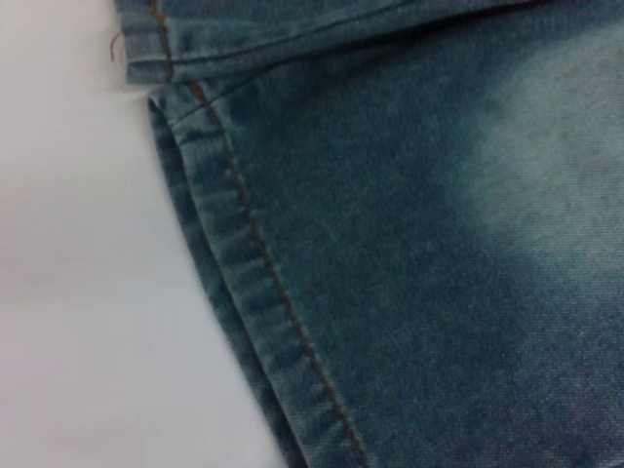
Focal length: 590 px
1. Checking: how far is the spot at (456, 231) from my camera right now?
Its depth is about 7.9 inches.
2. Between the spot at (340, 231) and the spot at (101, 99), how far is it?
It comes to 3.9 inches.
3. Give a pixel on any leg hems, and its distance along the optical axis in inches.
(235, 253), 8.0 inches
